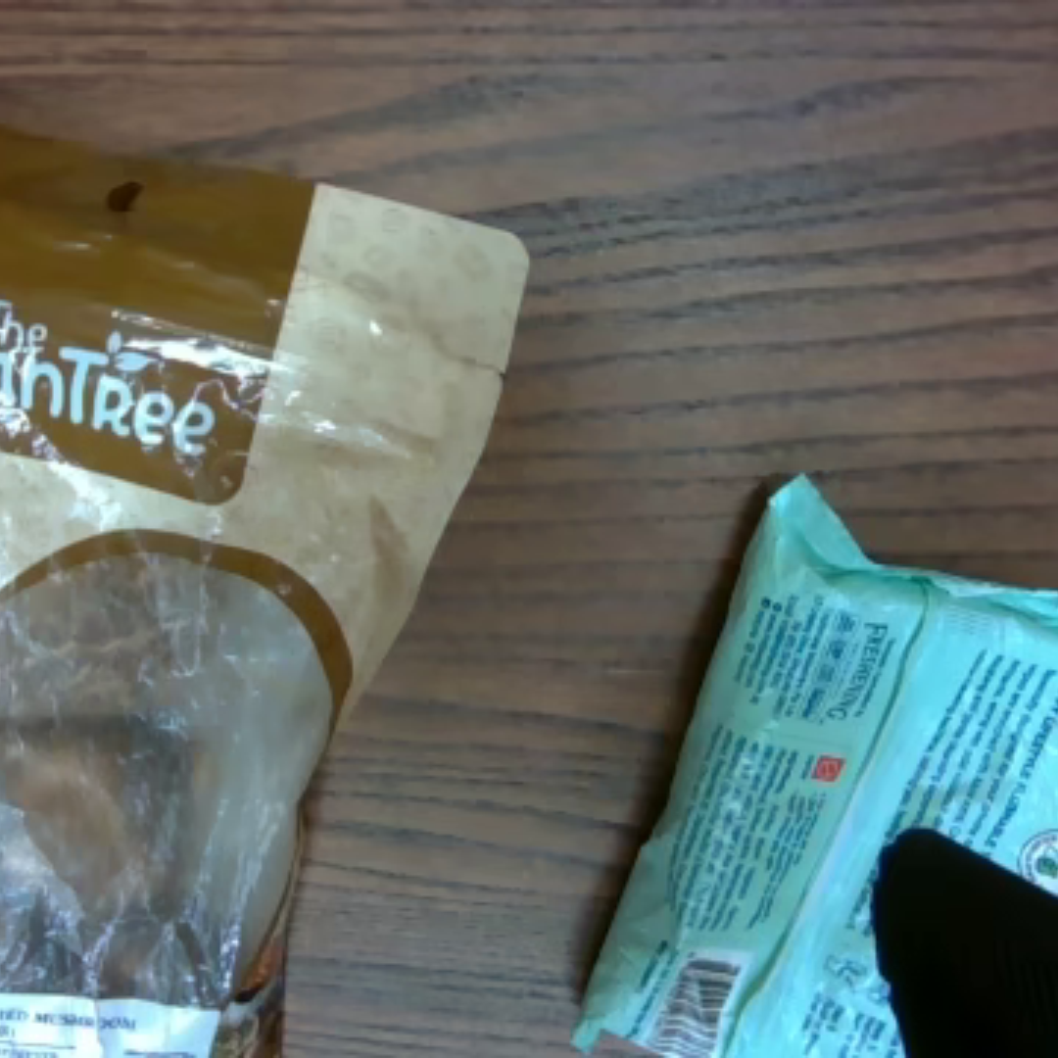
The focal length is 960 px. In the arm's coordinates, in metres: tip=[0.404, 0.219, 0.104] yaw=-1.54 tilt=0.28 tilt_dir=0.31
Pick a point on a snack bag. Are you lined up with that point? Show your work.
Snack bag: at (124, 371)
Where the gripper would land: (464, 607)
Offset right in the image ≈ -0.063 m
Offset up in the image ≈ 0.049 m
Image right, in the arm's axes = (cos(yaw), sin(yaw)) = (cos(-1.54), sin(-1.54)) = (0.031, -1.000)
Image up, in the arm's axes = (-sin(yaw), cos(yaw)) = (1.000, 0.031)
Move = offset right × image right + offset up × image up = -0.063 × (0.031, -1.000) + 0.049 × (1.000, 0.031) = (0.047, 0.065) m
New position = tip + move = (0.404, 0.219) + (0.047, 0.065) = (0.451, 0.284) m
Distance to move = √(0.047² + 0.065²) = 0.080 m
Lined up (within 0.02 m)? 0.080 ≥ 0.02, so no
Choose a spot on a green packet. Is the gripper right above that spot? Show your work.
Green packet: at (930, 700)
Where the gripper would land: (464, 607)
Offset right in the image ≈ 0.085 m
Offset up in the image ≈ -0.009 m
Image right, in the arm's axes = (cos(yaw), sin(yaw)) = (cos(-1.54), sin(-1.54)) = (0.031, -1.000)
Image up, in the arm's axes = (-sin(yaw), cos(yaw)) = (1.000, 0.031)
Move = offset right × image right + offset up × image up = 0.085 × (0.031, -1.000) + (-0.009) × (1.000, 0.031) = (-0.006, -0.085) m
New position = tip + move = (0.404, 0.219) + (-0.006, -0.085) = (0.398, 0.134) m
Distance to move = √((-0.006)² + (-0.085)²) = 0.085 m
Lined up (within 0.02 m)? 0.085 ≥ 0.02, so no
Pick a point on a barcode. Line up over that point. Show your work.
Barcode: at (712, 983)
Where the gripper would land: (464, 607)
Offset right in the image ≈ 0.051 m
Offset up in the image ≈ -0.070 m
Image right, in the arm's axes = (cos(yaw), sin(yaw)) = (cos(-1.54), sin(-1.54)) = (0.031, -1.000)
Image up, in the arm's axes = (-sin(yaw), cos(yaw)) = (1.000, 0.031)
Move = offset right × image right + offset up × image up = 0.051 × (0.031, -1.000) + (-0.070) × (1.000, 0.031) = (-0.068, -0.053) m
New position = tip + move = (0.404, 0.219) + (-0.068, -0.053) = (0.336, 0.166) m
Distance to move = √((-0.068)² + (-0.053)²) = 0.086 m
Lined up before the move (within 0.02 m)? 0.086 ≥ 0.02, so no
